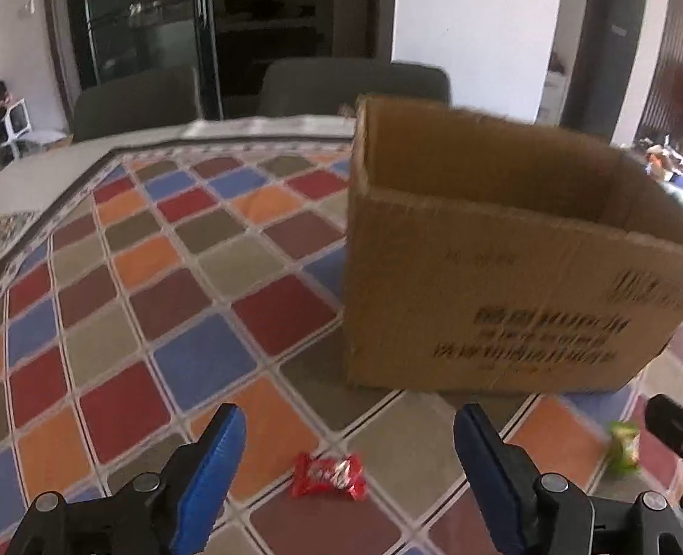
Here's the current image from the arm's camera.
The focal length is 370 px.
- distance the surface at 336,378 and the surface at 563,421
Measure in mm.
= 174
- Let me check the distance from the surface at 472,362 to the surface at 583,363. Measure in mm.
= 82
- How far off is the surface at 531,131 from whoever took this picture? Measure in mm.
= 246
